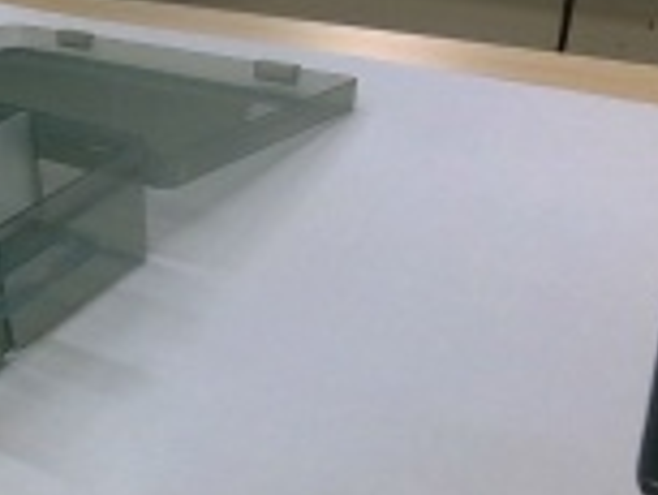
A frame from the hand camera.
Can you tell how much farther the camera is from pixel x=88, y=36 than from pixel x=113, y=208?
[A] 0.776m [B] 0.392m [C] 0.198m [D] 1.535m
C
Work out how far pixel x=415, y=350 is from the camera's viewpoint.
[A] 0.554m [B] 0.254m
B
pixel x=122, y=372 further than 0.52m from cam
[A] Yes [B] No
B
